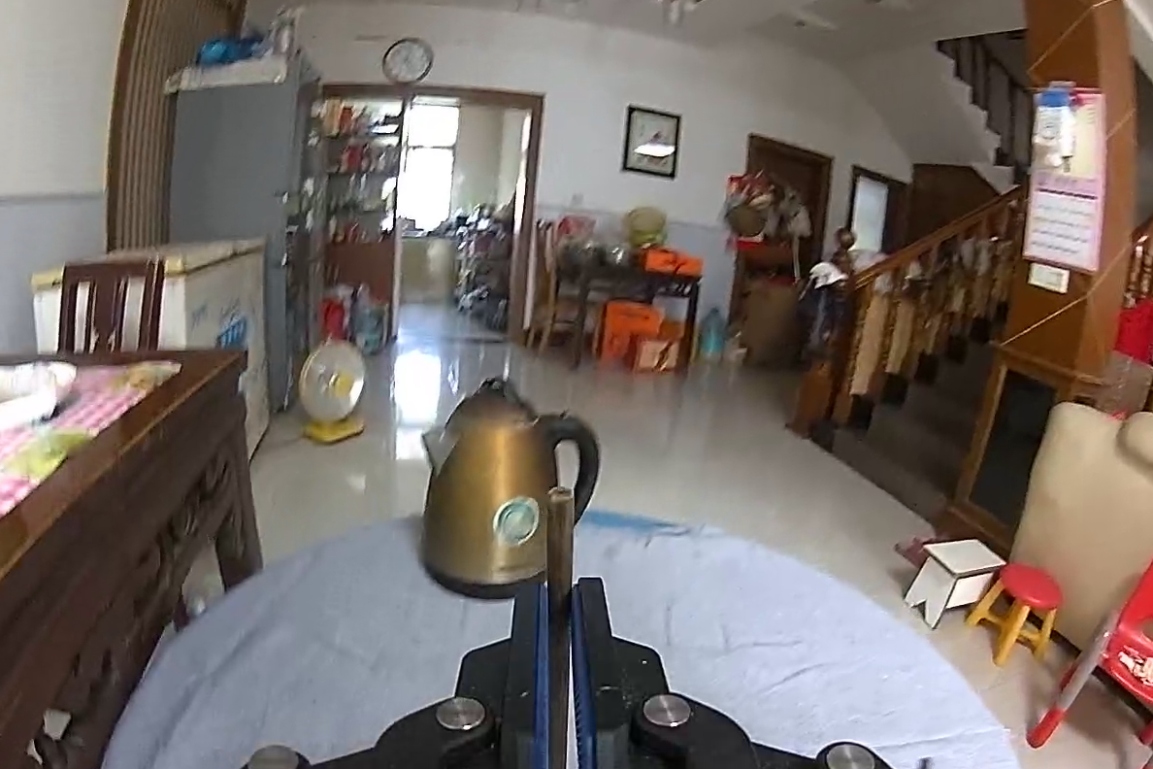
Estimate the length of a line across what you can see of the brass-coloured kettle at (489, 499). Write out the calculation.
Real size ~ 21.7 cm
Endpoints: (444, 586), (536, 413)
Apparent size = sqrt((536 - 444)**2 + (586 - 413)**2) = 196 px
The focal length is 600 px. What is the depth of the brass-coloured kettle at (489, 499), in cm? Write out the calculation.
Distance = focal length * real size / apparent size = 600 * 21.7 / 196 = 66.4 cm
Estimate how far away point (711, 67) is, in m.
4.095
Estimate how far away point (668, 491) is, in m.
2.369
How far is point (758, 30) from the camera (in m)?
3.826
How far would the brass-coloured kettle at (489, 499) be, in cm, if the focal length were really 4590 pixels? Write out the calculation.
Distance = focal length * real size / apparent size = 4590 * 21.7 / 196 = 508.2 cm
